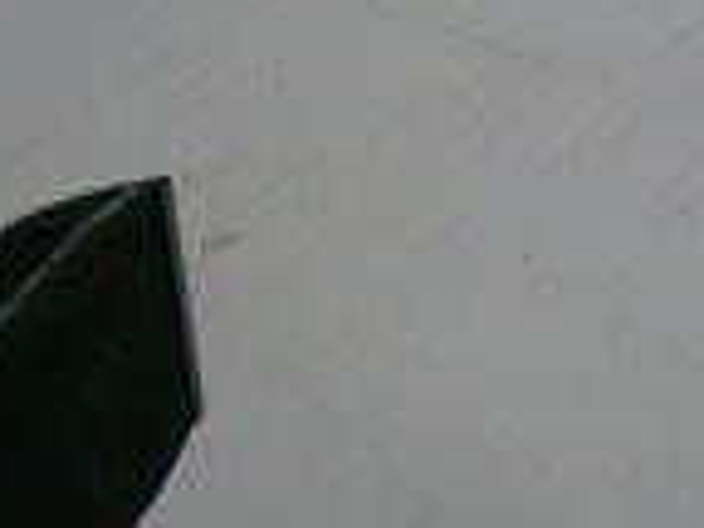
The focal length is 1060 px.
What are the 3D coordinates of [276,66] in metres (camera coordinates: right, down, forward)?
(-0.022, -0.062, 0.341)

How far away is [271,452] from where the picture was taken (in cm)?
22.6

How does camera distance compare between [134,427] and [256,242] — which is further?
[256,242]

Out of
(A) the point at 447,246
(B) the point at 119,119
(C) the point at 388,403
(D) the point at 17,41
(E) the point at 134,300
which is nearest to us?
(E) the point at 134,300

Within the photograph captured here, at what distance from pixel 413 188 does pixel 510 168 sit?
26 millimetres

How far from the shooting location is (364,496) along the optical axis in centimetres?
21.0

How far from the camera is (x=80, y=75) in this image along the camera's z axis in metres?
0.38

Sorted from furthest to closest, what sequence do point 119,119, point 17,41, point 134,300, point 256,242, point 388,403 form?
point 17,41 → point 119,119 → point 256,242 → point 388,403 → point 134,300

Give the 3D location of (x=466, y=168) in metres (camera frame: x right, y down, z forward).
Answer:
(0.030, -0.025, 0.273)

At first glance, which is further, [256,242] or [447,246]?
[256,242]

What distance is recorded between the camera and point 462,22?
1.077 feet

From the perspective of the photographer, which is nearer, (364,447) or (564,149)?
(364,447)

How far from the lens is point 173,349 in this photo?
0.308 ft

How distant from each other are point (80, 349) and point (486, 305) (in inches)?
6.38

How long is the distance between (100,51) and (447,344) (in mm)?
205

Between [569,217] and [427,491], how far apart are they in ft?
0.25

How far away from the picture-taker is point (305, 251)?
26.9 centimetres

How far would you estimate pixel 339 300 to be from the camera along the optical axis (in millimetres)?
253

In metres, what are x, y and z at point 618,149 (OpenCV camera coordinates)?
(0.067, -0.029, 0.260)

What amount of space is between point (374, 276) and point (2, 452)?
0.604 ft

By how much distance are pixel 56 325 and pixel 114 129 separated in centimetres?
27.1

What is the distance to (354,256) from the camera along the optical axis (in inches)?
10.29

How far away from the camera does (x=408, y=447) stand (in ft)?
0.70
